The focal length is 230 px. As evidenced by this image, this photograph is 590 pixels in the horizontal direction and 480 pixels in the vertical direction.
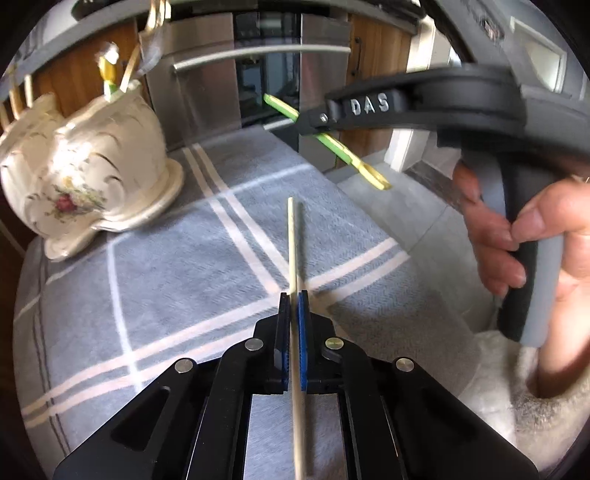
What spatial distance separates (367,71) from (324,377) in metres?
0.896

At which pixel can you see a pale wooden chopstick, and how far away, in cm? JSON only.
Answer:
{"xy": [292, 236], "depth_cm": 16.3}

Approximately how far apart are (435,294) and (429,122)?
4.91 inches

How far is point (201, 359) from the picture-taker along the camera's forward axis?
0.112 m

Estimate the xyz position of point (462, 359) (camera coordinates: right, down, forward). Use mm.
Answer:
(112, 77, 107)

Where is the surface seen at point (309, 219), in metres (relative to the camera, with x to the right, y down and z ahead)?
(0.011, -0.019, 0.178)

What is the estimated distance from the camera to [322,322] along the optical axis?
94mm

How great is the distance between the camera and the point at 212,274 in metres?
0.148

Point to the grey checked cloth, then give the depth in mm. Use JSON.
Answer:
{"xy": [177, 266], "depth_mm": 151}

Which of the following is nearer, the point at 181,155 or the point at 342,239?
the point at 342,239

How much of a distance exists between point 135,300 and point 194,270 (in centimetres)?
5.2

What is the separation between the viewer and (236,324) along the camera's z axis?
0.127 m

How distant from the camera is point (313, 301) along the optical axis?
0.137m

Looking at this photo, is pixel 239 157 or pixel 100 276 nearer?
pixel 100 276

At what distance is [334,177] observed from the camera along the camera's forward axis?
3.111 feet

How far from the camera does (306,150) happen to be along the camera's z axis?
72.4cm

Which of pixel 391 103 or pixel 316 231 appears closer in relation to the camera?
pixel 391 103

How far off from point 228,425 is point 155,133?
0.609 ft

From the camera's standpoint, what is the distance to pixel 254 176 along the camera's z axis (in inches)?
8.33
